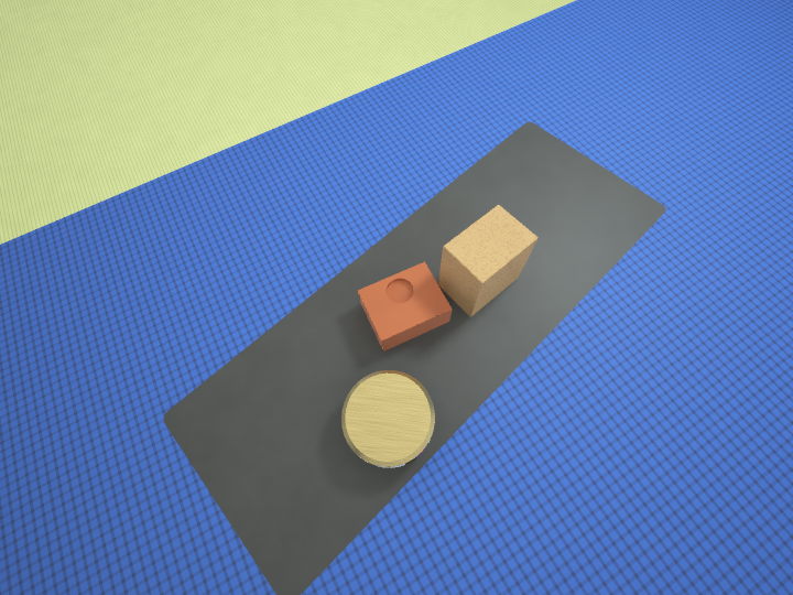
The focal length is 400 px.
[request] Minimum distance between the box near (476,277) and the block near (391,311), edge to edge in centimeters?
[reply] ~0.9 cm.
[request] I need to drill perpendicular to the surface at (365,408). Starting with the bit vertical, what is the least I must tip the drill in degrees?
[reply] ~0 degrees.
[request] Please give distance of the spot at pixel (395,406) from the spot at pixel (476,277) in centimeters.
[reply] ~13.8 cm.
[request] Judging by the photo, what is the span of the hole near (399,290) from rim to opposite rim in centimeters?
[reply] ~2.9 cm.
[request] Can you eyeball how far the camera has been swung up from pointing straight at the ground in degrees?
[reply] ~25 degrees.
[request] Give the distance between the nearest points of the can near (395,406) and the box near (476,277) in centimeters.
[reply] ~9.6 cm.
